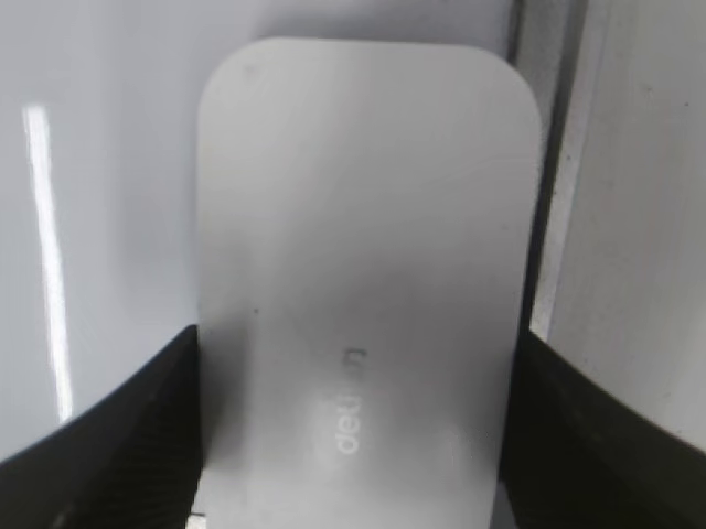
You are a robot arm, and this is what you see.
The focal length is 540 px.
How far from the camera would you say the surface at (4, 263) is, in cm? Number only.

15.2

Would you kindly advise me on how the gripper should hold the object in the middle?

Please grip it evenly by its two long sides and keep it steady so that it doesn't slip or twist.

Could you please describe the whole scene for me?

A pale grey object with rounded corners and a "deli" logo sits between two black gripper fingers. Behind it on the left is a smooth, glossy bluish-grey surface with a bright streak of reflected light. On the right, a dark gap and a pale strip run beside a lightly speckled grey-beige surface.

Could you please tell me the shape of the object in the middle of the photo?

A rectangle with rounded corners

